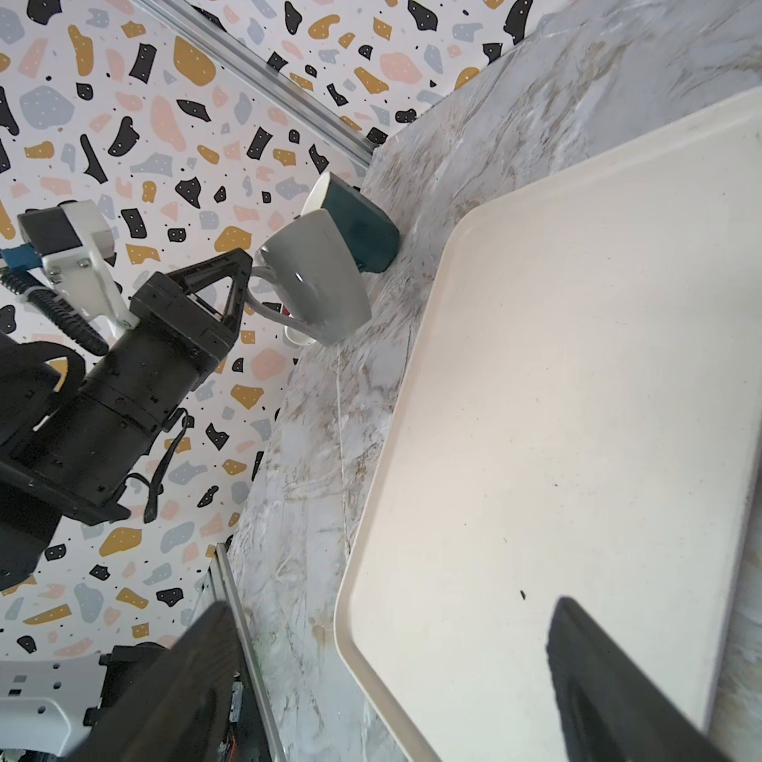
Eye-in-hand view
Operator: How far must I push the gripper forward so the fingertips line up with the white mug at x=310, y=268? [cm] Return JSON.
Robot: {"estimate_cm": 30.3}
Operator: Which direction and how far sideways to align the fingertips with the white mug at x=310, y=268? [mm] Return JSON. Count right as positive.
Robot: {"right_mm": -73}
